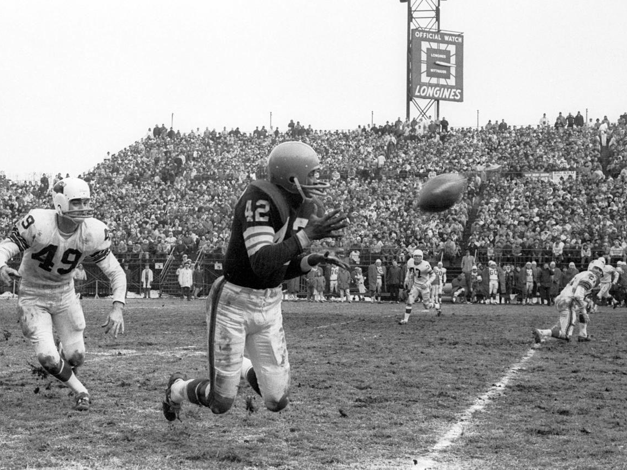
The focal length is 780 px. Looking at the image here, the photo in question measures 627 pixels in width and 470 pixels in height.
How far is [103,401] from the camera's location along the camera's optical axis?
6.39 metres

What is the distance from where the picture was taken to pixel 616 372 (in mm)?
8492

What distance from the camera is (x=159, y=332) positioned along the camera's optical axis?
12781 mm

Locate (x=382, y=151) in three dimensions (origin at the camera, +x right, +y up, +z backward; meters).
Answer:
(3.02, 3.69, -34.28)

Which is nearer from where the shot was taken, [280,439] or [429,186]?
[280,439]

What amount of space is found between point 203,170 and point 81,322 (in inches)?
1161

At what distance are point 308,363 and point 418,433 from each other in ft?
12.1

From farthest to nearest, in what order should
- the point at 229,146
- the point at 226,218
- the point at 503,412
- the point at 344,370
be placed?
1. the point at 229,146
2. the point at 226,218
3. the point at 344,370
4. the point at 503,412

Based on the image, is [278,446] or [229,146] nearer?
[278,446]

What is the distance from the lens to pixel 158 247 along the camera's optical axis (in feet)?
87.7

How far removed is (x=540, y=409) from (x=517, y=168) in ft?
79.2

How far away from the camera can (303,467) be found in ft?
14.6

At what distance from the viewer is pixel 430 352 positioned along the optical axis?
10.2 m

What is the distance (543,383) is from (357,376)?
182 cm

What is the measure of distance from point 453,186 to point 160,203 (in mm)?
26945

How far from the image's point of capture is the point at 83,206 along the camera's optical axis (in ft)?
20.0

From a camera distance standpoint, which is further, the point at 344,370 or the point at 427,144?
the point at 427,144

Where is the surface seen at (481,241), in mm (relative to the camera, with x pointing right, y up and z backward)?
(5363, -200, -24896)

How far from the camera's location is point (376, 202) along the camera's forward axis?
96.9 feet

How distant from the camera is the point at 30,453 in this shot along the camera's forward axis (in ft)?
15.4

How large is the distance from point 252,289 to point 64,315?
2.41m

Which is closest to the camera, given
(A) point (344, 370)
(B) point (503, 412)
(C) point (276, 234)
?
(C) point (276, 234)

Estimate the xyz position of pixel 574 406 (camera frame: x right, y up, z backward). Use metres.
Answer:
(2.15, -1.42, -6.45)
